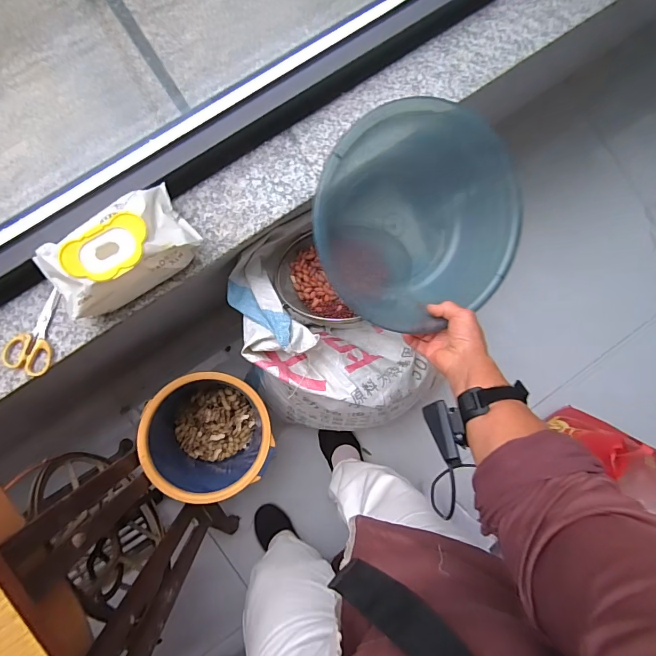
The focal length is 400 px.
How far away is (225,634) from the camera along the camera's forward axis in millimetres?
953

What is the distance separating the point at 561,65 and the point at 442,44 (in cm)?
99.8

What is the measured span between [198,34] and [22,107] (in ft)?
1.89

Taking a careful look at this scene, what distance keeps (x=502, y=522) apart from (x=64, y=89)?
1557mm

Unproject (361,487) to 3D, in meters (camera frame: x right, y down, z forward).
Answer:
(0.068, 0.319, 0.804)

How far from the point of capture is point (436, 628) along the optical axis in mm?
241

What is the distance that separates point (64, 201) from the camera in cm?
54.5

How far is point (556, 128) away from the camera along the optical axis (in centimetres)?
150.4

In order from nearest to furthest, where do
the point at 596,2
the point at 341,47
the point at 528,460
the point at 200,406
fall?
the point at 528,460 < the point at 341,47 < the point at 596,2 < the point at 200,406

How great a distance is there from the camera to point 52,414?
1.14 metres

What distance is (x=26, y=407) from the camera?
1.08 meters

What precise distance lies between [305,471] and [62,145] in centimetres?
118.2

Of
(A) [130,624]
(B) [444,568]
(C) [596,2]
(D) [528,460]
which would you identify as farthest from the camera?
(C) [596,2]

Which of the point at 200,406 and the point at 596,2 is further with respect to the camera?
the point at 200,406

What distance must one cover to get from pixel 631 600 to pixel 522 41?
0.80 meters

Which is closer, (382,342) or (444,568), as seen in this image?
(444,568)

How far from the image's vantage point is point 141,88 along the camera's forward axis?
4.066 feet

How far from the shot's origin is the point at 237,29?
4.276ft

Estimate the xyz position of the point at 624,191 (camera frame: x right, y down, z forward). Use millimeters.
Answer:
(979, -449, 1322)

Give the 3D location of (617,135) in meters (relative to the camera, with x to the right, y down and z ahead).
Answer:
(1.067, -0.711, 1.479)

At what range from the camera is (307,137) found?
62.9 cm

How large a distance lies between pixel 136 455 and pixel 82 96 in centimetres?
110.7
